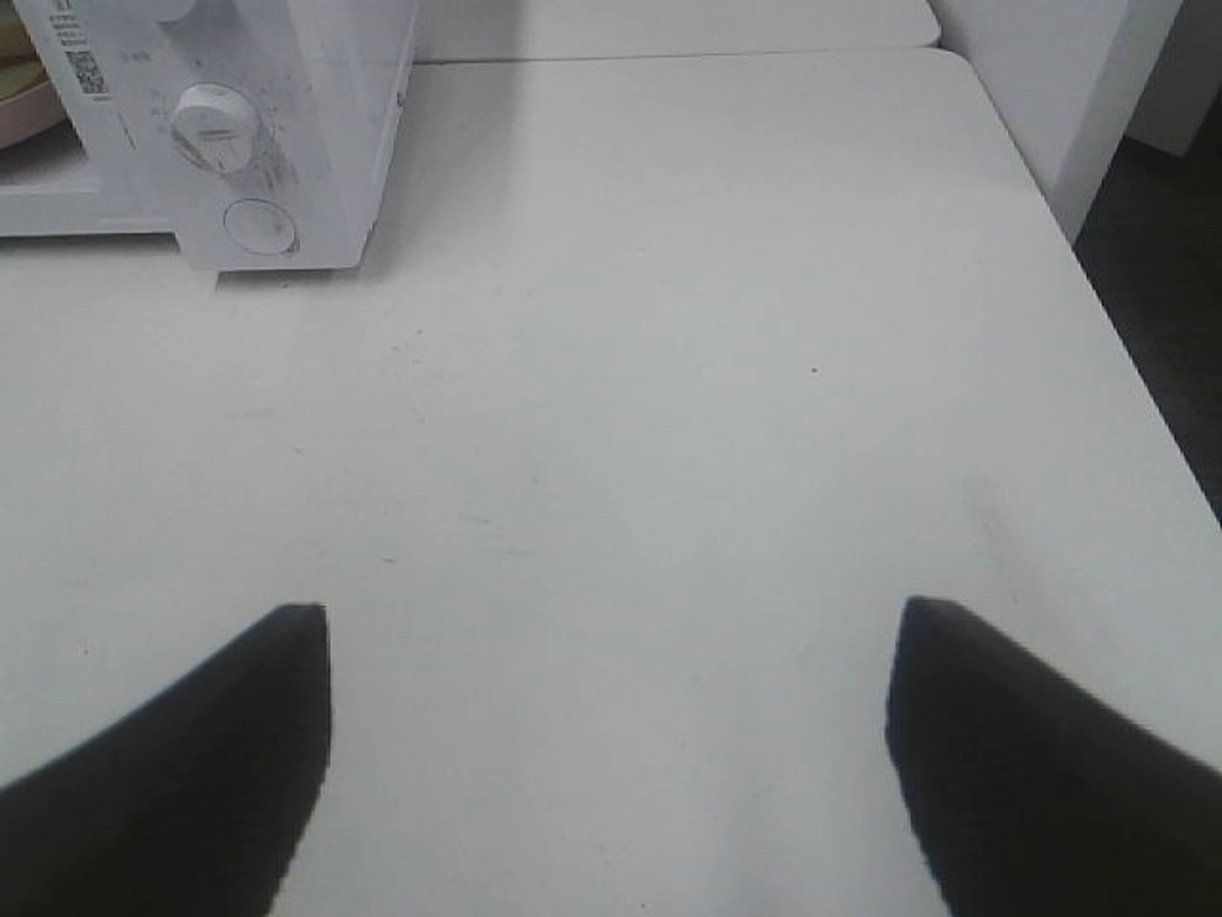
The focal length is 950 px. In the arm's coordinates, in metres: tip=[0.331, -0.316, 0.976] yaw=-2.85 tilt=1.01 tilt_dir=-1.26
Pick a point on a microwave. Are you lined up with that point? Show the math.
Microwave: pixel (231, 125)
Spot straight below the gripper: below the picture
Offset right in the picture: about -0.170 m
Offset up in the picture: about 0.324 m
Picture right, in the arm's axes = (cos(yaw), sin(yaw)) = (cos(-2.85), sin(-2.85)) = (-0.958, -0.287)
Picture up, in the arm's axes = (-sin(yaw), cos(yaw)) = (0.287, -0.958)
Move = offset right * picture right + offset up * picture up = -0.170 * (-0.958, -0.287) + 0.324 * (0.287, -0.958) = (0.256, -0.262) m
New position = tip + move = (0.331, -0.316) + (0.256, -0.262) = (0.587, -0.578) m
Length of the move = sqrt(0.256^2 + (-0.262)^2) = 0.366 m
Lined up (within 0.02 m)? 0.366 >= 0.02, so no
